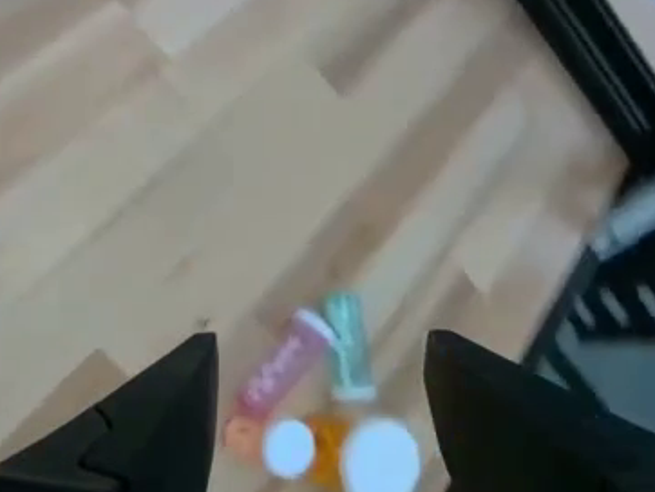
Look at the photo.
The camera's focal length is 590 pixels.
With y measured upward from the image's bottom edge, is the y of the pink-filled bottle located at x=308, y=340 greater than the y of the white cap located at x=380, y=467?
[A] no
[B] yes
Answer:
[B]
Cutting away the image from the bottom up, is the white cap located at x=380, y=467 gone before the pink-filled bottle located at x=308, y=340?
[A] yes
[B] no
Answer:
[A]
